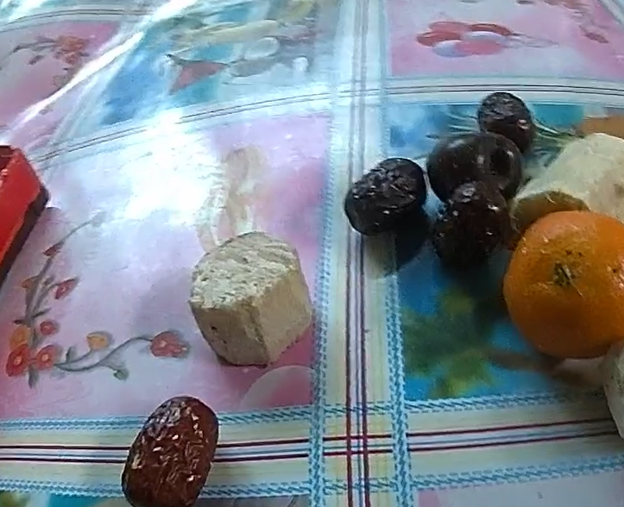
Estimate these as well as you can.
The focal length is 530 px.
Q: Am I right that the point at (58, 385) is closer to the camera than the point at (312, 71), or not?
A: Yes.
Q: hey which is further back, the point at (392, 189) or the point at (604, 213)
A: The point at (392, 189).
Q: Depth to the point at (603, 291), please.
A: 4.0 inches.
